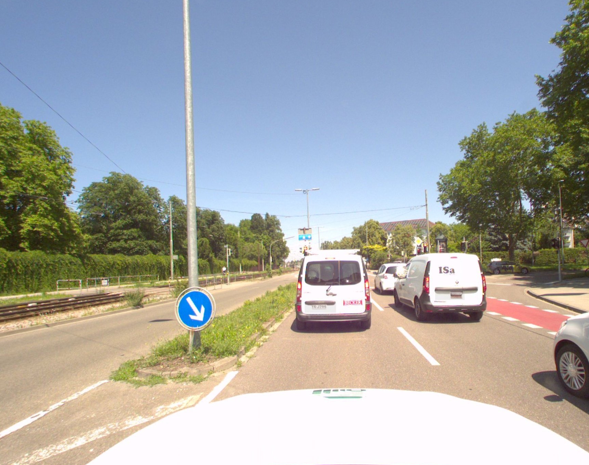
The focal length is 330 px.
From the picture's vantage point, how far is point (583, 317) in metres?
3.23

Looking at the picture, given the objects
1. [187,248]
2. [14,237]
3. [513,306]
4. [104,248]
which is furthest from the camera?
[187,248]

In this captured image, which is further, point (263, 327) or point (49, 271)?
point (49, 271)

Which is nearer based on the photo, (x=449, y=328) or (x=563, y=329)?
(x=563, y=329)

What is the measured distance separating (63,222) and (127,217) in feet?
59.6

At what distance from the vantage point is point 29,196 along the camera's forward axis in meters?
31.4

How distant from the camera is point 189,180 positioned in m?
6.01

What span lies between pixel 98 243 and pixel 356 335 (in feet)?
166

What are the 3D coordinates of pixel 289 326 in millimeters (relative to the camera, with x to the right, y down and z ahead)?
(-85, 2280, 8014)

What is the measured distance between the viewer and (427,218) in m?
41.9

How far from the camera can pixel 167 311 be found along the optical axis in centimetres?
1287

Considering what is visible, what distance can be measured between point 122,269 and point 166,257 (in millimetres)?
9642

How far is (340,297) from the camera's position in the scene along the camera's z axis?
23.6 ft

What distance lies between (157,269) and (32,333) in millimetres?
35762

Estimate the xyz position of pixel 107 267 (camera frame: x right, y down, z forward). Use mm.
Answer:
(-17728, 3521, 34377)

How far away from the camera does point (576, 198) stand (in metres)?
35.5

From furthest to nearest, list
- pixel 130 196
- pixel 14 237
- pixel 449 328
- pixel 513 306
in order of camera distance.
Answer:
pixel 130 196
pixel 14 237
pixel 513 306
pixel 449 328

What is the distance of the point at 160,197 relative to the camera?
4962cm

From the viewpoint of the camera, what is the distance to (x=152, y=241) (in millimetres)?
46768

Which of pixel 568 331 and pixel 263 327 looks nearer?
pixel 568 331

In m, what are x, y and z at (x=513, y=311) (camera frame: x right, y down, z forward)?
(6.63, 2.33, 9.13)

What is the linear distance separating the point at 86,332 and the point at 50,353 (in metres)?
2.15

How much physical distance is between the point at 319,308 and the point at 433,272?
3091mm
